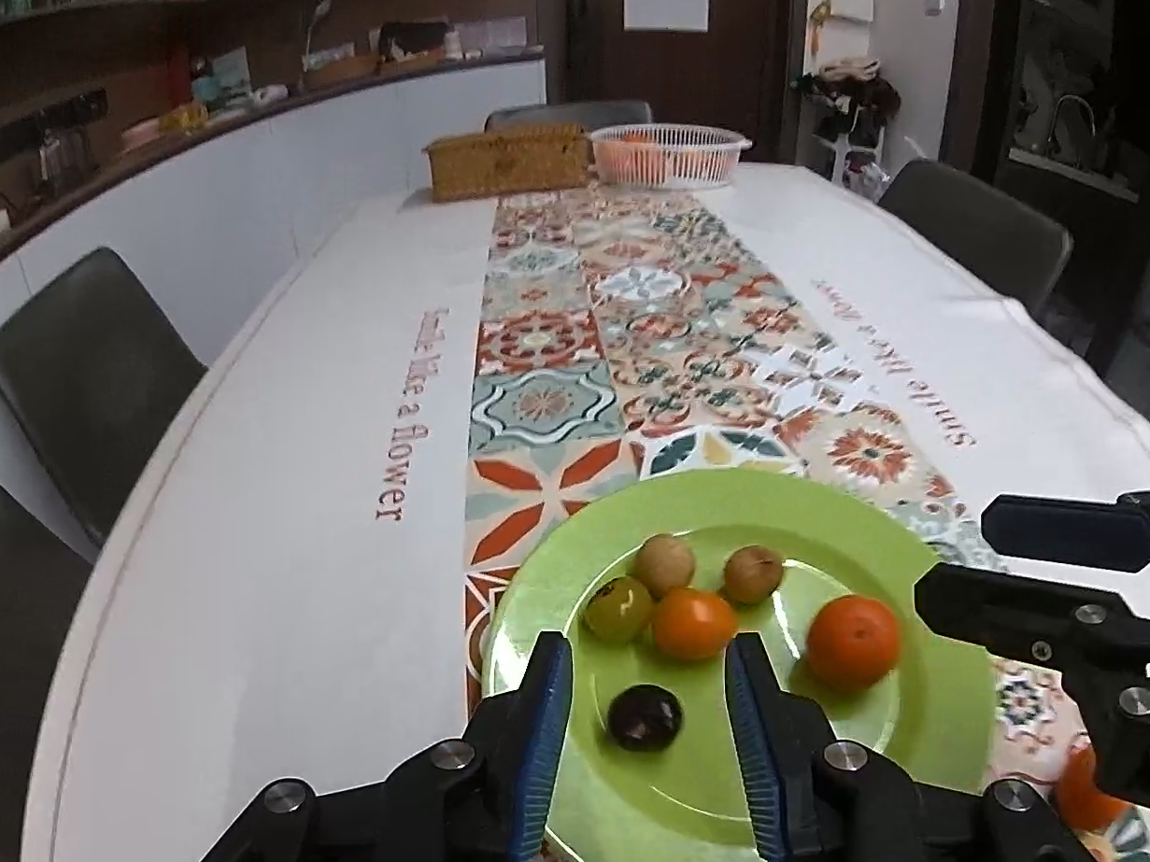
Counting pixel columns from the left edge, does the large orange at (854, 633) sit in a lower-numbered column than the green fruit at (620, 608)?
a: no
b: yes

a

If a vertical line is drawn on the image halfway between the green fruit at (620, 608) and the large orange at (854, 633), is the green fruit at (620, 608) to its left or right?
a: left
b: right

a

